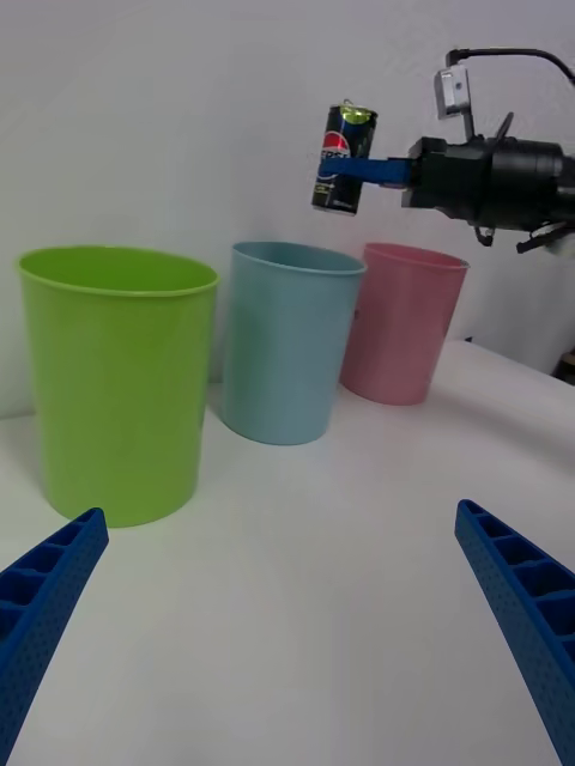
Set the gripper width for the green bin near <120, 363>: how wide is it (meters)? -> 0.130
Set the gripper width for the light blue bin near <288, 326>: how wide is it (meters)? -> 0.129
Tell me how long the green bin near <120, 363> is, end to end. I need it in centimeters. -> 25.1
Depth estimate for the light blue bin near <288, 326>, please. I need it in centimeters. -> 47.4
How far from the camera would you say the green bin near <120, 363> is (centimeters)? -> 33.3
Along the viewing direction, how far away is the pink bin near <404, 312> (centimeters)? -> 61.4
